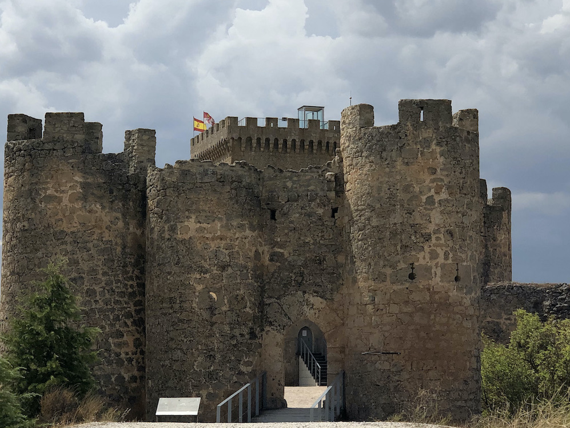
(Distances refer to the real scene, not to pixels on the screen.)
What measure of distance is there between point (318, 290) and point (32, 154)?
24.5 ft

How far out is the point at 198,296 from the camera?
2072 cm

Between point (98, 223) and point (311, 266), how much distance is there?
5.12m

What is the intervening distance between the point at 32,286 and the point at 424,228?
9.10 meters

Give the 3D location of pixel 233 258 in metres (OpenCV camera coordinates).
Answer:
(-1.16, 1.01, 20.85)

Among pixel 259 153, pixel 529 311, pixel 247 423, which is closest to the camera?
pixel 247 423

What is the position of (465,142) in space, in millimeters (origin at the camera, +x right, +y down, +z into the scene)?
(4025, -1599, 20631)

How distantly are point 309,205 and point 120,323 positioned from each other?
206 inches

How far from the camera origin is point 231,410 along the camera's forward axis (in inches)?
802

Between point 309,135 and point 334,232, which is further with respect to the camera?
point 309,135

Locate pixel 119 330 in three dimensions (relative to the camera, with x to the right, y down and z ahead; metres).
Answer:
(-3.89, 2.74, 21.72)

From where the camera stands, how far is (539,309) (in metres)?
25.2

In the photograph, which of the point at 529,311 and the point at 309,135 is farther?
the point at 309,135

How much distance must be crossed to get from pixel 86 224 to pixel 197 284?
3.13 metres

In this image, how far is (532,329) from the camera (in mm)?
23666

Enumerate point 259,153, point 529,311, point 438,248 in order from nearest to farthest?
point 438,248 → point 529,311 → point 259,153

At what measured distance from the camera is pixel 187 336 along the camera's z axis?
67.9 ft

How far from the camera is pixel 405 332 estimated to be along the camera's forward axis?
19.9 meters

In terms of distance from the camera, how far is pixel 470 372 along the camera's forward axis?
20109 mm

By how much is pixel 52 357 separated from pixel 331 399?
6106 millimetres

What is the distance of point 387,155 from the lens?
2042 centimetres

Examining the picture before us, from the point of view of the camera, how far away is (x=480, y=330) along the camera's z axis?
2181cm

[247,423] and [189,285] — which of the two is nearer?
[247,423]
